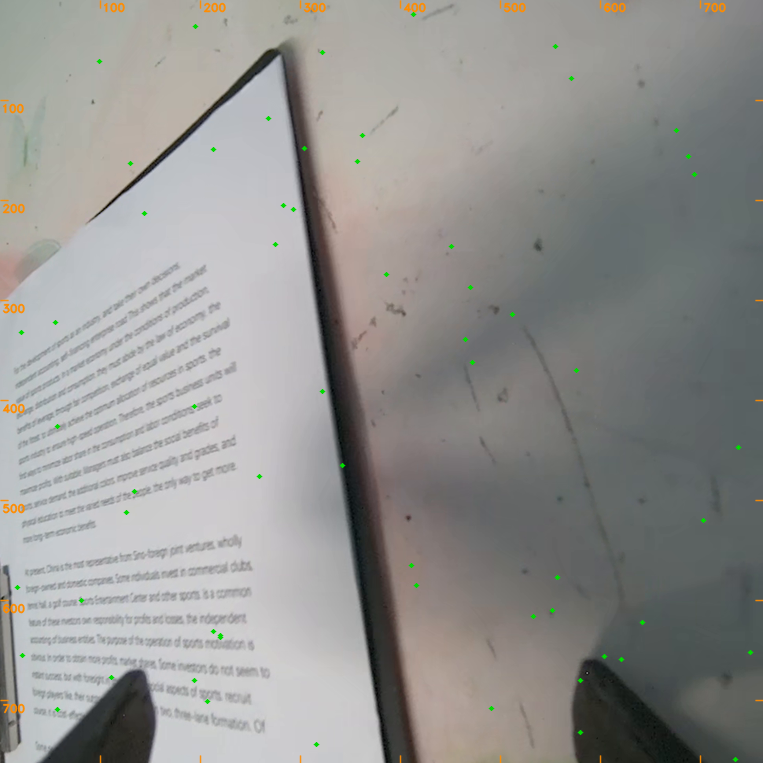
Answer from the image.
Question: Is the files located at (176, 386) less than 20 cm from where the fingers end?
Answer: yes

